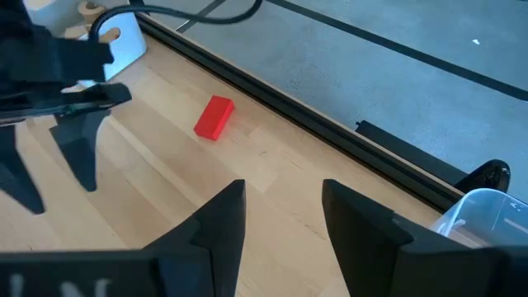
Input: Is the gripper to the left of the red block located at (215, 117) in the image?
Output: no
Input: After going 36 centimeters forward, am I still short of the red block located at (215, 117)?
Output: no
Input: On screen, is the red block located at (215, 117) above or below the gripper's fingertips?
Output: above
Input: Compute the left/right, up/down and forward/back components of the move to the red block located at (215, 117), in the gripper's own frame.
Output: 7.4 centimeters left, then 3.4 centimeters down, then 25.6 centimeters forward
